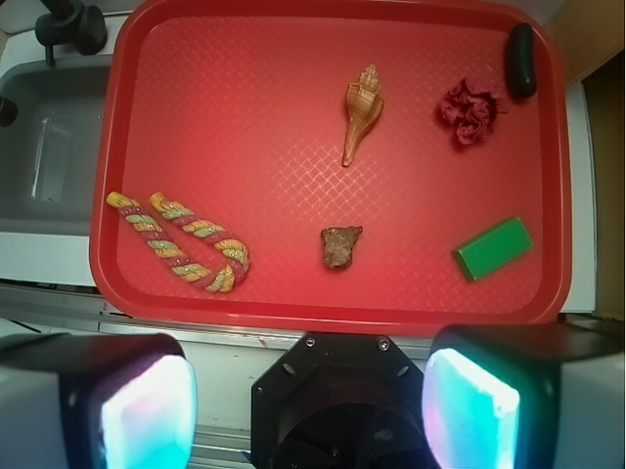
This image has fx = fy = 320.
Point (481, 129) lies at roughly 264 millimeters from the camera.
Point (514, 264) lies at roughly 273 millimeters from the camera.
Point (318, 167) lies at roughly 284 millimeters from the camera.
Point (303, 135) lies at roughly 286 millimeters from the camera.
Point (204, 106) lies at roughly 290 millimeters from the camera.
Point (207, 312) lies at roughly 266 millimeters from the camera.
